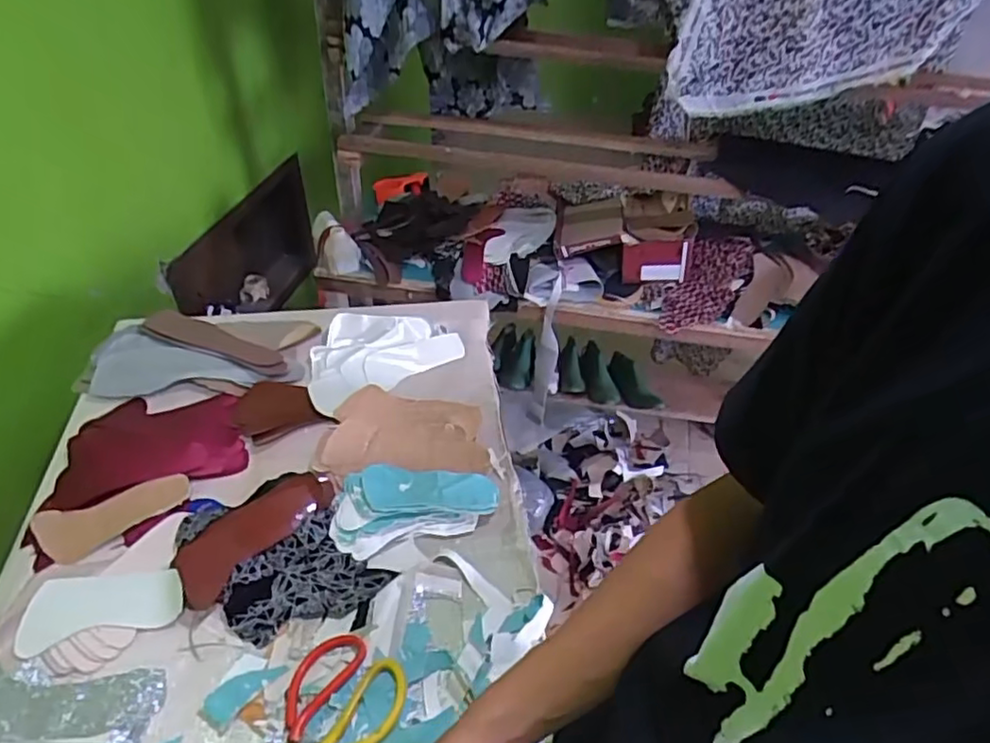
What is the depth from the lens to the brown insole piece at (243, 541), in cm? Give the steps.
Edge pixels: (185, 603), (328, 480)
Real size across the view ≈ 22.3 cm
Size in pixels = √((328 − 185)² + (603 − 480)²) = 189 px
Focal length ≈ 640 px
Distance = focal length × real size / size in pixels = 640 × 22.3 / 189 = 75.5 cm
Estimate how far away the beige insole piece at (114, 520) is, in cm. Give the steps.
Edge pixels: (34, 539), (189, 495)
Real size across the view ≈ 19.5 cm
Size in pixels = √((189 − 34)² + (539 − 495)²) = 161 px
Distance = focal length × real size / size in pixels = 640 × 19.5 / 161 = 77.5 cm
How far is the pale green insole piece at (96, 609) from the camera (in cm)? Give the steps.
Edge pixels: (18, 626), (183, 588)
Real size across the view ≈ 18.0 cm
Size in pixels = √((183 − 18)² + (626 − 588)²) = 169 px
Distance = focal length × real size / size in pixels = 640 × 18.0 / 169 = 68.2 cm
